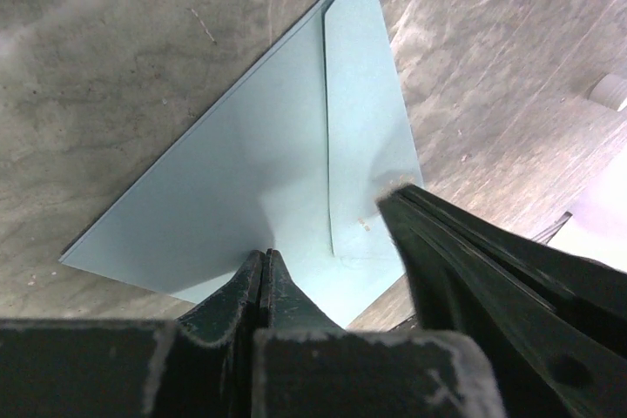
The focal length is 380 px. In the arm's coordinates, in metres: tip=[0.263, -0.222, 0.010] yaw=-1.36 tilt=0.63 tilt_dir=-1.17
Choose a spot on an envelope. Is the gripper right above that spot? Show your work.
Envelope: at (272, 178)
Going straight down, the gripper lands at: (260, 250)
Error right in the image ≈ 0.004 m
Error up in the image ≈ 0.037 m
Image right, in the arm's axes = (cos(yaw), sin(yaw)) = (cos(-1.36), sin(-1.36)) = (0.209, -0.978)
Image up, in the arm's axes = (-sin(yaw), cos(yaw)) = (0.978, 0.209)
Move = error right · image right + error up · image up = 0.004 · (0.209, -0.978) + 0.037 · (0.978, 0.209) = (0.037, 0.004) m
New position = tip + move = (0.263, -0.222) + (0.037, 0.004) = (0.300, -0.218) m
Length of the move = √(0.037² + 0.004²) = 0.037 m
Lined up (within 0.02 m)? 0.037 ≥ 0.02, so no
